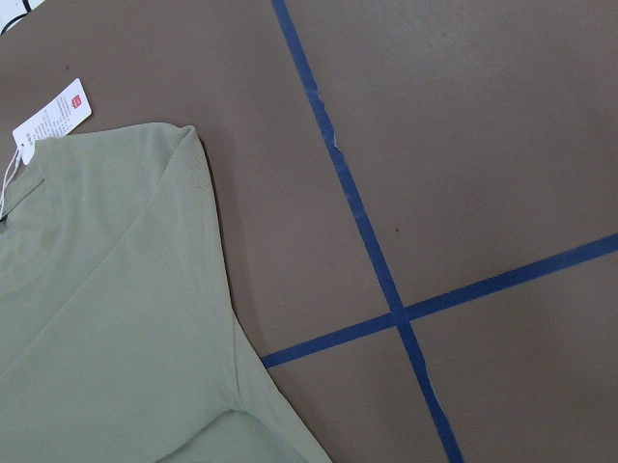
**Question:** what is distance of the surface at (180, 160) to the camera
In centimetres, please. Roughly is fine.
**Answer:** 37 centimetres

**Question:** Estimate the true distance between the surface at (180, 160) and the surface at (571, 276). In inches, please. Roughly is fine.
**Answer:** 12 inches

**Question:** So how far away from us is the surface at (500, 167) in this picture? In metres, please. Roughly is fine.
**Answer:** 0.30 metres

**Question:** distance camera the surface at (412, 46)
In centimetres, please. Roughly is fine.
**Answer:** 32 centimetres

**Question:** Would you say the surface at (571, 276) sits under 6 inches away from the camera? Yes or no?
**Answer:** No

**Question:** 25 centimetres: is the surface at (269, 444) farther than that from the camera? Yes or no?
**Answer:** Yes

